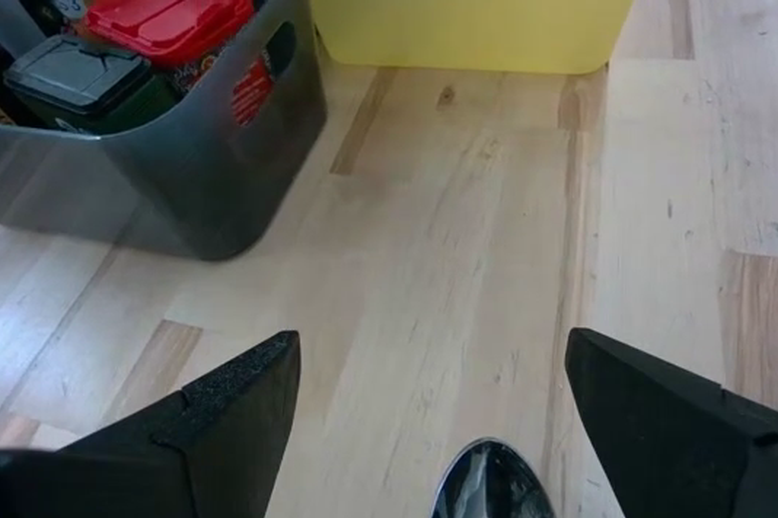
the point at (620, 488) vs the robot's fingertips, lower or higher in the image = lower
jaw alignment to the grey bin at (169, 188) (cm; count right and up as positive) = (-9.4, 2.3)
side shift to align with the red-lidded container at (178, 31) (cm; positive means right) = -8.9
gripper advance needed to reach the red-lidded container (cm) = 9.6
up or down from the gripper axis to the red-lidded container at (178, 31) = up
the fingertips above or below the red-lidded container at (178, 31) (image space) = below
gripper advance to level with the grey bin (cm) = 8.0
